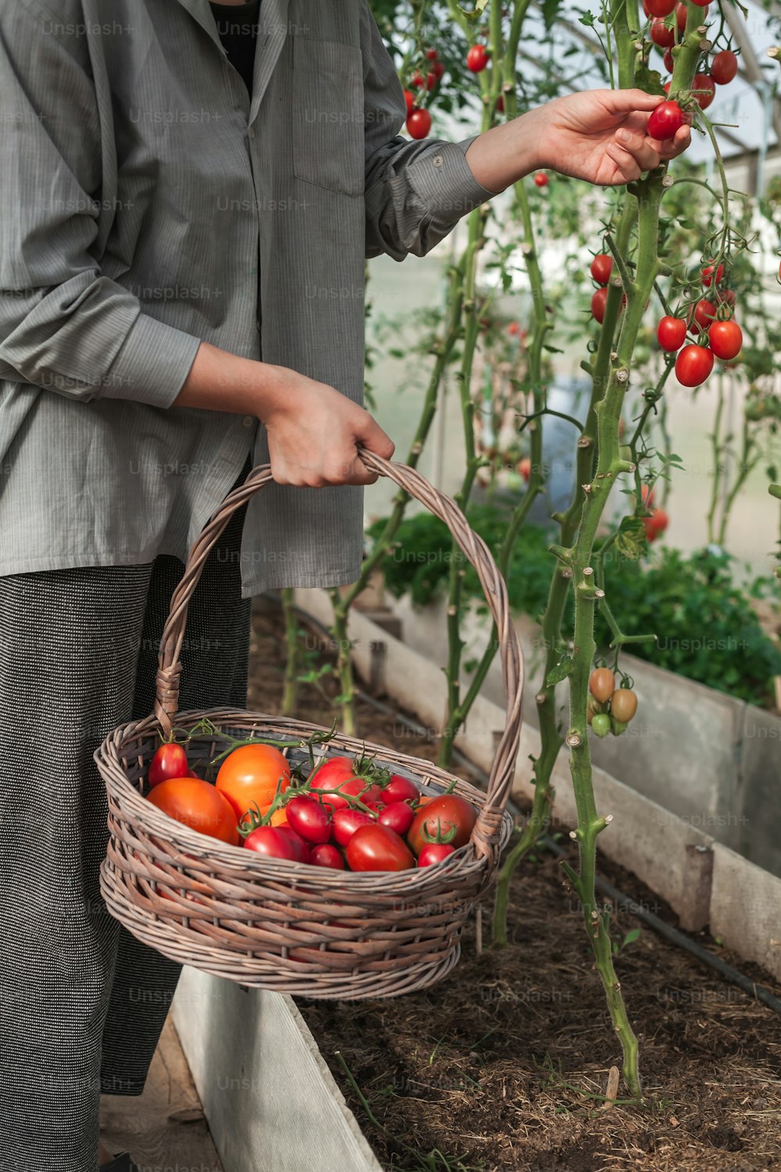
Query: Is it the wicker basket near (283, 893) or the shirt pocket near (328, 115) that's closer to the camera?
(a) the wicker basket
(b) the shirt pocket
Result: (a) the wicker basket
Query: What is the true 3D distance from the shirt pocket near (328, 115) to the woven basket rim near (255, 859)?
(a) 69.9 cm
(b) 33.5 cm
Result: (a) 69.9 cm
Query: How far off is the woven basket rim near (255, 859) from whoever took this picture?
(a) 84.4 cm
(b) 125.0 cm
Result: (b) 125.0 cm
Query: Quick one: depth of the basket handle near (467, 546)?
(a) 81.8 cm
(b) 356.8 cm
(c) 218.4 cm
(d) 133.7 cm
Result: (d) 133.7 cm
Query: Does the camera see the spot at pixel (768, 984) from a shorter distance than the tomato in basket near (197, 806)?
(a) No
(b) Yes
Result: (a) No
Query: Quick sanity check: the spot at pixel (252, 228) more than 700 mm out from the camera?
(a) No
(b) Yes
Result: (b) Yes
